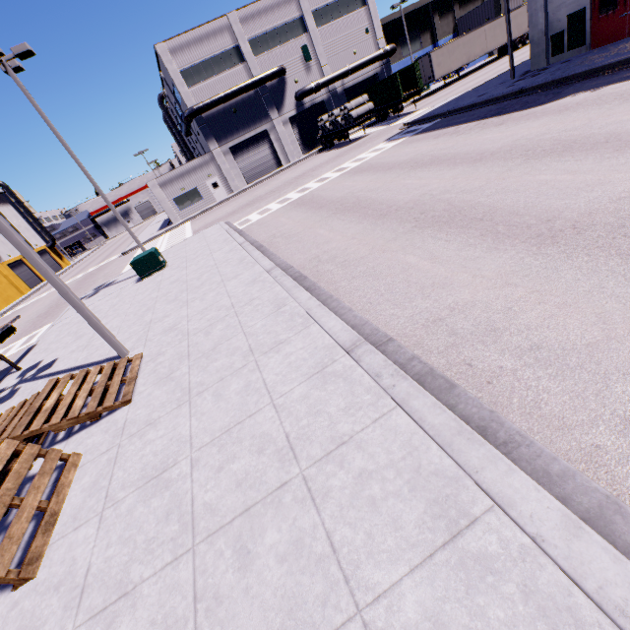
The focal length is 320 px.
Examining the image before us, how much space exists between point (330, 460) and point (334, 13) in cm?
4809

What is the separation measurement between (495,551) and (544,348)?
2.33m

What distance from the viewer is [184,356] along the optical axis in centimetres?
668

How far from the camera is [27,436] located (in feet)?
18.2

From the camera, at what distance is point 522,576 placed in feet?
6.59

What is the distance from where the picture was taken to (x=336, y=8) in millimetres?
35469

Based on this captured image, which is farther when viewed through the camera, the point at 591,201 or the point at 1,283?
the point at 1,283

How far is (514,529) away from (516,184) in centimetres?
771

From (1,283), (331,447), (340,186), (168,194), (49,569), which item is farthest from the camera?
(1,283)

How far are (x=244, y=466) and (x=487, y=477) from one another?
2512 mm

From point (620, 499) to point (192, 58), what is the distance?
43.5 m

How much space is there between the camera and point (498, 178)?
322 inches

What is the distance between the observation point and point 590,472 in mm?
2506

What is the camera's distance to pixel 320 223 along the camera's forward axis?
11734mm

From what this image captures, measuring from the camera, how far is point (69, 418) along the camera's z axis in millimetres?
5695

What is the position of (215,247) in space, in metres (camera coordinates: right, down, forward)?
(-4.78, -3.22, 15.05)

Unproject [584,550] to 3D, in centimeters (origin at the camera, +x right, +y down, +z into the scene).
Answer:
(168, 147, 197)

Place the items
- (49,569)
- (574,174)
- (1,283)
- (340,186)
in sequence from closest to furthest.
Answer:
(49,569)
(574,174)
(340,186)
(1,283)

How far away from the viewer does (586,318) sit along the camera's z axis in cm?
368

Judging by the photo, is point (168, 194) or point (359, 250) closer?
point (359, 250)

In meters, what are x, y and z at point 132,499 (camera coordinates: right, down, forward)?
(-2.29, 2.32, 3.96)

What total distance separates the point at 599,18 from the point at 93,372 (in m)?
25.8
